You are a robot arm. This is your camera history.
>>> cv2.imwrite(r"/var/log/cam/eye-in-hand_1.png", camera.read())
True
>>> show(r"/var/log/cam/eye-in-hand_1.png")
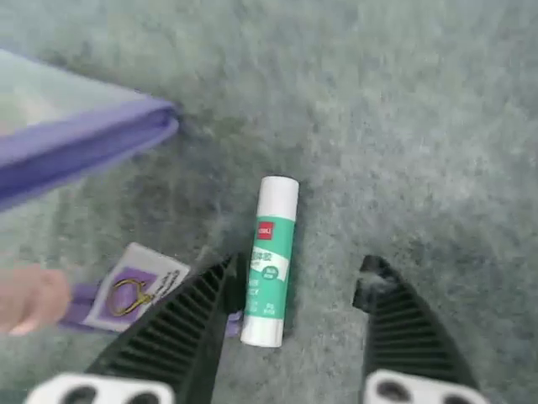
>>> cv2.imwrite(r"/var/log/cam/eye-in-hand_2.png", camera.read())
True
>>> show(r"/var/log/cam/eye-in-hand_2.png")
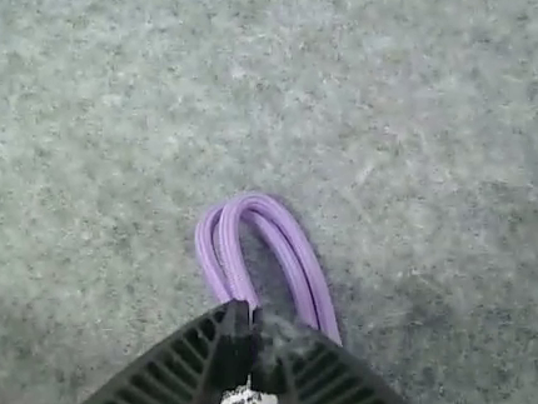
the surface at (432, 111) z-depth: 18.7 cm
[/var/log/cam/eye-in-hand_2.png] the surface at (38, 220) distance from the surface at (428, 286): 12.2 cm
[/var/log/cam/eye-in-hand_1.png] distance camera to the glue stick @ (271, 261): 18.0 cm
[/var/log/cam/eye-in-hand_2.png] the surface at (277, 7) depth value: 21.3 cm
